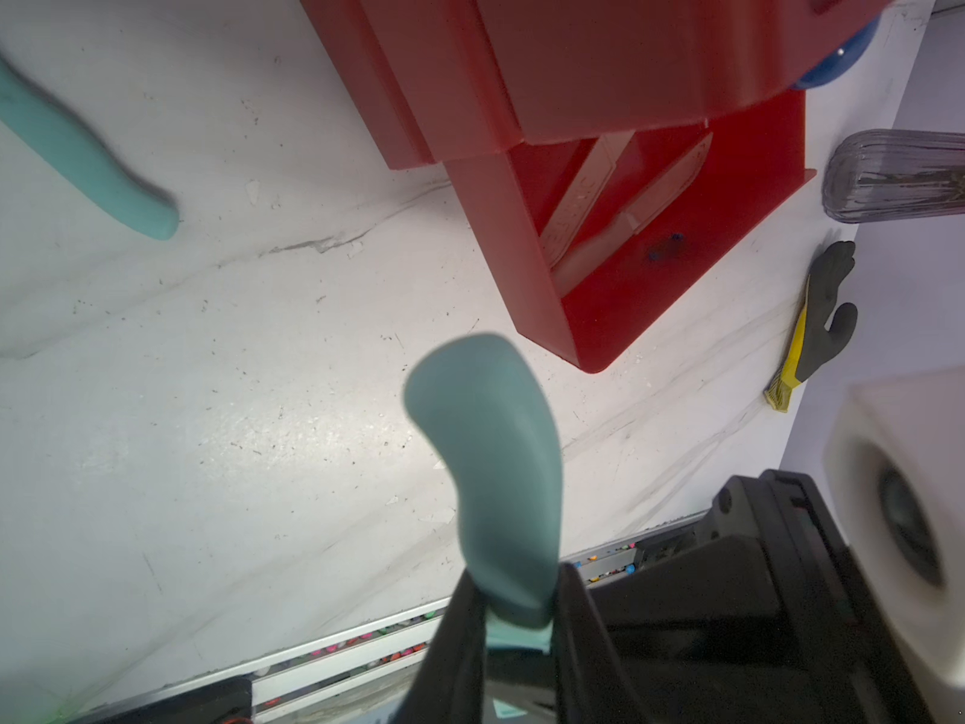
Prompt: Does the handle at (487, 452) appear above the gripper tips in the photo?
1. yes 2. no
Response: 1

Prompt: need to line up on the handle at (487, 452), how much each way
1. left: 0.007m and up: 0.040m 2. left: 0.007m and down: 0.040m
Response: 1

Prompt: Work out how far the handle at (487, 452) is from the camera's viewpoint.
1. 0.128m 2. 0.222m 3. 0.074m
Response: 3

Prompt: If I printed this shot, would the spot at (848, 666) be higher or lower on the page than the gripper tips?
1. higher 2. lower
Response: 2

